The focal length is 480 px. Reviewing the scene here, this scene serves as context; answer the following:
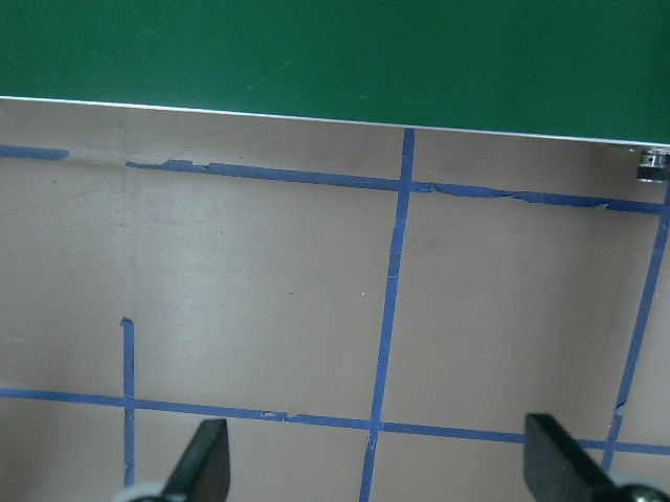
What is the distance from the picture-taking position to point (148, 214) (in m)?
0.444

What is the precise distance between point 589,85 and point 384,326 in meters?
0.263

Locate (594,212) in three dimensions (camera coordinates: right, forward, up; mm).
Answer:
(228, 437, 32)

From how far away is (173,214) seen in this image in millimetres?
443

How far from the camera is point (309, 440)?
1.600ft

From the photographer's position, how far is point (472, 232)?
0.442 meters

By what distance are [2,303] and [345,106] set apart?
383 millimetres

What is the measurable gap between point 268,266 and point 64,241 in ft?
0.629

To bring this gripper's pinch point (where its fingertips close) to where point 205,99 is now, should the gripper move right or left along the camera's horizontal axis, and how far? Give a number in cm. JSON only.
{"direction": "left", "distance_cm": 10.9}

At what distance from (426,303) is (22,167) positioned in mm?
391

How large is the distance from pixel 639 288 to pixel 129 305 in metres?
0.481

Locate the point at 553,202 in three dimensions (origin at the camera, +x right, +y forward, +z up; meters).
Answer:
(0.191, 0.435, 0.041)

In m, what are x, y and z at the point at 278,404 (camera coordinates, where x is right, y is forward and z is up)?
(-0.062, 0.480, -0.155)

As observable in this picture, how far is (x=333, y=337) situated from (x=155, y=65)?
27.7cm

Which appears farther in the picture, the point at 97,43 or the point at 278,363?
the point at 278,363

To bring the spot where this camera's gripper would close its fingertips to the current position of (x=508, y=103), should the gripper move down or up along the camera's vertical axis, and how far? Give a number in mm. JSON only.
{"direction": "up", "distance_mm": 164}

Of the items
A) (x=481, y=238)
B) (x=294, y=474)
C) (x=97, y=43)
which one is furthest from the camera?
(x=294, y=474)

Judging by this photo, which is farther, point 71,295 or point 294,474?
point 294,474

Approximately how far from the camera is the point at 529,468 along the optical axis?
0.143 m

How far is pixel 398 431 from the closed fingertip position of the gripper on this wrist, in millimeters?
350

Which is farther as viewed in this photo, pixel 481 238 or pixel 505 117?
pixel 481 238

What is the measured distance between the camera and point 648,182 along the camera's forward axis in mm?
430

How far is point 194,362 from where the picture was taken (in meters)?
0.472

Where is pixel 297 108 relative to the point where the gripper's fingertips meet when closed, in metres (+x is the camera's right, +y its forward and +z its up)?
(-0.042, 0.191, 0.161)

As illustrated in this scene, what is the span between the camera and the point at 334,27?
0.341 m

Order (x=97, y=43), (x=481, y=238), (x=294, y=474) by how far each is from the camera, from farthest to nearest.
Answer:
1. (x=294, y=474)
2. (x=481, y=238)
3. (x=97, y=43)

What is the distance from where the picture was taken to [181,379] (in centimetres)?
47.6
